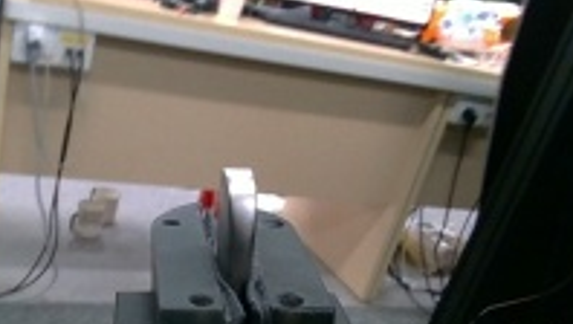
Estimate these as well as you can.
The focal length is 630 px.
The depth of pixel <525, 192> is 1.45m.
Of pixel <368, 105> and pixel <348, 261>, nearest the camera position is pixel <368, 105>.
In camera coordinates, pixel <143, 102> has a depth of 1.44m.
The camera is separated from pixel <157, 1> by 1.55m.
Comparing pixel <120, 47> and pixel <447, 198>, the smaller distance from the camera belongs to pixel <120, 47>.
